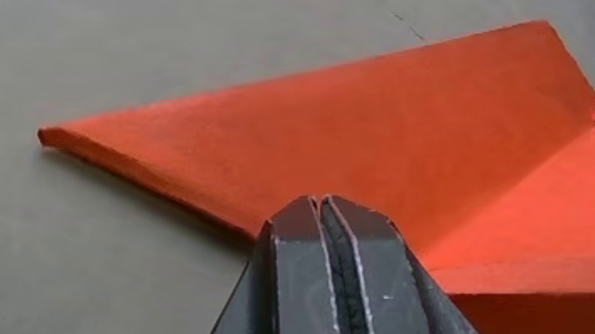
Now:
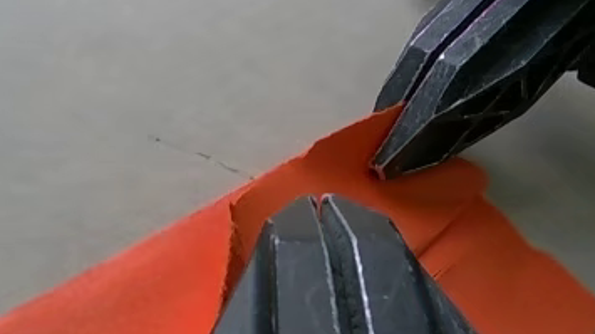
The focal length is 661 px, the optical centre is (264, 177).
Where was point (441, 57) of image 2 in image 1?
moved
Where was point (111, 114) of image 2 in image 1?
out of view
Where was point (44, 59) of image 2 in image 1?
out of view
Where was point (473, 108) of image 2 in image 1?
moved
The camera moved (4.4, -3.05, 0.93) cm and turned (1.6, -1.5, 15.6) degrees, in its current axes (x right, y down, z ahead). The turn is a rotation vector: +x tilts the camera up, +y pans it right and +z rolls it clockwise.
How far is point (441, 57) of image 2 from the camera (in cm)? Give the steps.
Match in image 1: it moved, so can't triangulate
Depth by eye ≈ 14.6 cm
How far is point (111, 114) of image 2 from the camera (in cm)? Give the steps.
Match in image 1: out of view, so can't triangulate
Depth by eye ≈ 14.4 cm
